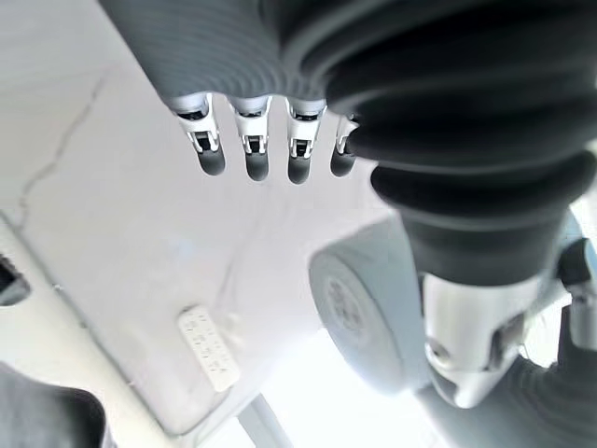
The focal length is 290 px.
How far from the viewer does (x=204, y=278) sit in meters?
0.724

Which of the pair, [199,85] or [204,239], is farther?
[204,239]

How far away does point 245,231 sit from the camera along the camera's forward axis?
0.754m

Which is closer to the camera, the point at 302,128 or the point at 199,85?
the point at 199,85

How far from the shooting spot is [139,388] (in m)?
0.667

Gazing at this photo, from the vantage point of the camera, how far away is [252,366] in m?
0.795

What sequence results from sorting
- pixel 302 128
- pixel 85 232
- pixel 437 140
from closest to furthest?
pixel 437 140 < pixel 302 128 < pixel 85 232

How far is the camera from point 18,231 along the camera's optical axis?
56.5 cm

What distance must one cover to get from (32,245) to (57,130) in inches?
9.20

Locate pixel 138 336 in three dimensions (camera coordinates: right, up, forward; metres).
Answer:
(-0.374, -0.216, 0.664)

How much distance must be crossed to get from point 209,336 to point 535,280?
2.517 ft

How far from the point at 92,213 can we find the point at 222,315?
0.368 meters

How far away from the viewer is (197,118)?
12.5 centimetres

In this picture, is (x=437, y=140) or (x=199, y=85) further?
(x=199, y=85)

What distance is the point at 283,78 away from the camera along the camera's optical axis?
7.6cm

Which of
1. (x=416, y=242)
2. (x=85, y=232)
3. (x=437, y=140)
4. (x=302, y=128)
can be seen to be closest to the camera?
(x=437, y=140)

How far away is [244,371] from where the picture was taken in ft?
2.580

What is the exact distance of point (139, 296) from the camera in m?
0.663

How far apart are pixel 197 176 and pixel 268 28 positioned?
0.688m

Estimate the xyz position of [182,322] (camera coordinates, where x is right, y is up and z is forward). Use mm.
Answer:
(-294, -197, 708)

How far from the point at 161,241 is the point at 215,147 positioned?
597 mm

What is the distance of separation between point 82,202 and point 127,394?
425mm

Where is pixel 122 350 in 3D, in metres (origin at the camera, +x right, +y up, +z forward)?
(-0.400, -0.242, 0.649)
